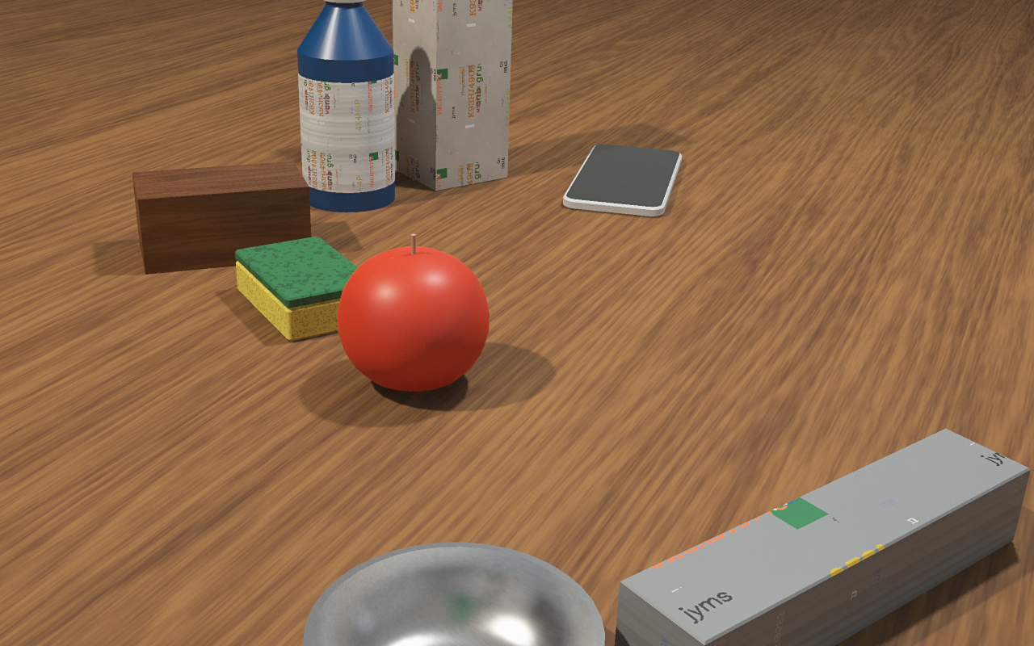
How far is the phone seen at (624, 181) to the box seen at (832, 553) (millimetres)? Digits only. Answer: 532
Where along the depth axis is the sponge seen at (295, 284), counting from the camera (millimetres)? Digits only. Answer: 676
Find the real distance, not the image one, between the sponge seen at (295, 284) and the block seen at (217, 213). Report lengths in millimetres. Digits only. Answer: 109
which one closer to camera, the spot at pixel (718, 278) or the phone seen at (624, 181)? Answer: spot at pixel (718, 278)
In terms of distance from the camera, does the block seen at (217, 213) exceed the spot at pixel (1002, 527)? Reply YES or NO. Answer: YES.
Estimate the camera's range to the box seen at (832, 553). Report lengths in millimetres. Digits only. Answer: 438
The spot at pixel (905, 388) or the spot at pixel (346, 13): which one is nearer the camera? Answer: spot at pixel (905, 388)
